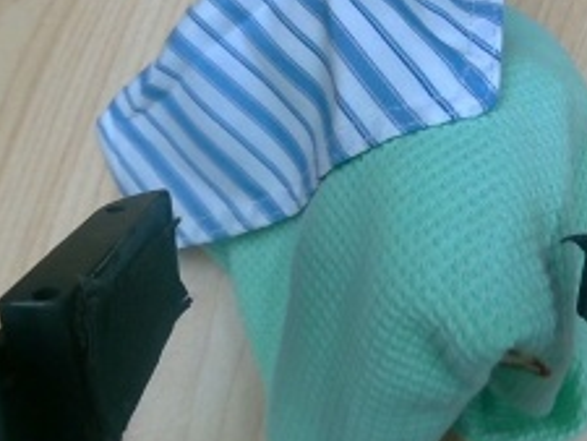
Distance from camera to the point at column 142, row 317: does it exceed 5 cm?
Yep
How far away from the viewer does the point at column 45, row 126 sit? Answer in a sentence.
The camera's distance to the point at column 45, row 126 comes out to 20 cm.
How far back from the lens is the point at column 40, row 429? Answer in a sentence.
Judging by eye, the point at column 40, row 429 is 8 cm from the camera.
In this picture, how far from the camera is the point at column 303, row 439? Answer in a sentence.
The point at column 303, row 439 lies at roughly 12 cm from the camera.
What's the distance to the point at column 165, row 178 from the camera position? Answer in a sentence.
The camera is separated from the point at column 165, row 178 by 17 cm.
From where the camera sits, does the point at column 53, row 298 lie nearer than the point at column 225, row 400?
Yep
